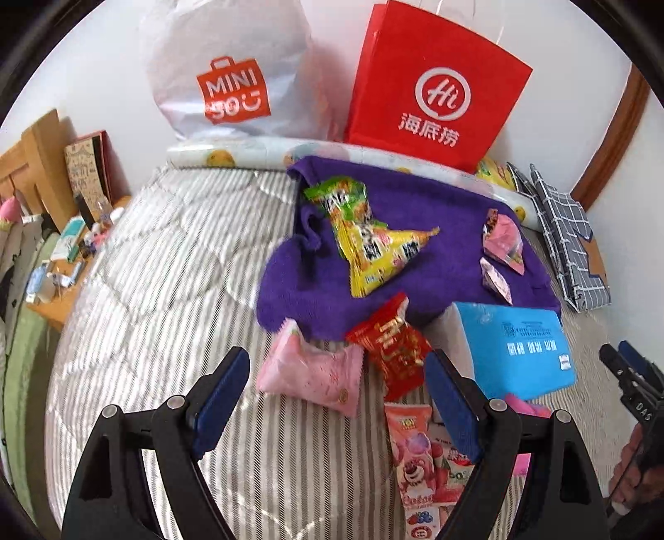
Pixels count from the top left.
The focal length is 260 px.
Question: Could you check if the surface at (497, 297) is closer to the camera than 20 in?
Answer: Yes

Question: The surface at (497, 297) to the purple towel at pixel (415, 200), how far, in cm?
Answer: 17.2 cm

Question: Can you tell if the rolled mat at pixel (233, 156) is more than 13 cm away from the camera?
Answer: Yes

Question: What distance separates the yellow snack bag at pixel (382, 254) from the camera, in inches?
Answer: 8.3 in

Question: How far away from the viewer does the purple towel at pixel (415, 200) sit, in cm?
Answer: 33.2 cm

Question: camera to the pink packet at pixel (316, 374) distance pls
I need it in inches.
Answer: 6.3 in

